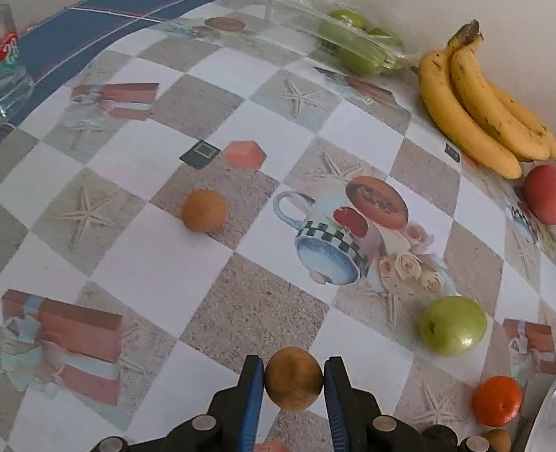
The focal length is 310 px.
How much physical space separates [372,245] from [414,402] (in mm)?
110

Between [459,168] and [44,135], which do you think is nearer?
[44,135]

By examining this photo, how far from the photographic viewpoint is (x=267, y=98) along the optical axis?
0.844ft

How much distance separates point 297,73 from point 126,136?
6.73 inches

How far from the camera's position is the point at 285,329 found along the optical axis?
6.61 inches

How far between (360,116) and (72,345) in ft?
0.945

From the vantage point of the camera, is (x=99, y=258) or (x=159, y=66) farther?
(x=159, y=66)

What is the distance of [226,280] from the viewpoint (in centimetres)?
17.5

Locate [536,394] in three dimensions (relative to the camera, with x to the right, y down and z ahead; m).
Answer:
(0.235, 0.138, 0.173)

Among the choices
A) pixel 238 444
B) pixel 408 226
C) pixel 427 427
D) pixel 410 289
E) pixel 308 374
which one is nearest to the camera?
pixel 238 444

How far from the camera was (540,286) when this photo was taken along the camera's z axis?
0.229m

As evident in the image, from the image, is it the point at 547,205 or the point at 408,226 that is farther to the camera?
the point at 547,205

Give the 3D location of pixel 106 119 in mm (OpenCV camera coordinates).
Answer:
(-141, -95, 220)

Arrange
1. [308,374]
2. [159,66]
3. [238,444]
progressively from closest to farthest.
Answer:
[238,444]
[308,374]
[159,66]

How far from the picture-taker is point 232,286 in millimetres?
174

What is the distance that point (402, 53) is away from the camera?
268 mm

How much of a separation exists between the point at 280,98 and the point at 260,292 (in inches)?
6.89

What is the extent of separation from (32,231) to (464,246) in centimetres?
32.9

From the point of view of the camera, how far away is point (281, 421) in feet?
0.463

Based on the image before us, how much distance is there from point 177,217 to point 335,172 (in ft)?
0.392

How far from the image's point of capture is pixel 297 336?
16.7 centimetres

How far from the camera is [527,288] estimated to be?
22.3cm

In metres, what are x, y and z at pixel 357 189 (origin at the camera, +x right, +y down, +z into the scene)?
(0.059, -0.029, 0.228)
